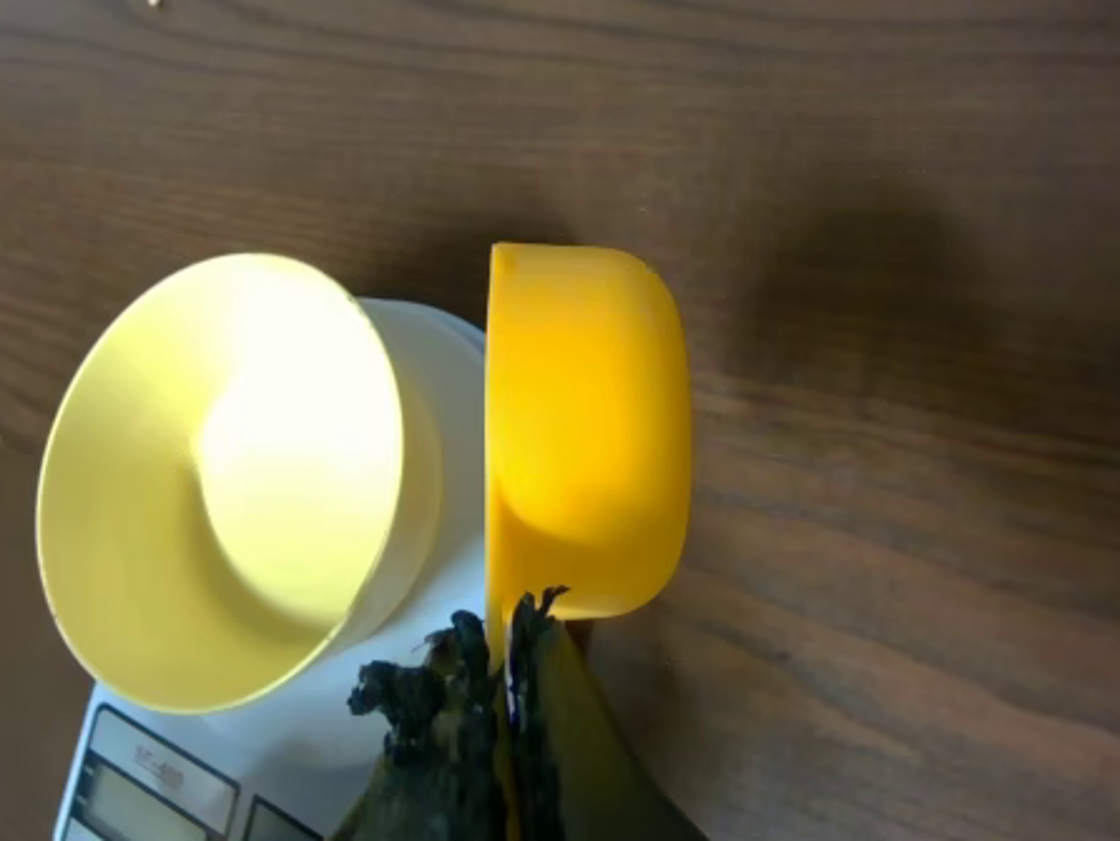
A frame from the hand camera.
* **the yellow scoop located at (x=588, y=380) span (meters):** 0.063
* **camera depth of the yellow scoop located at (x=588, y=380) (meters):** 0.124
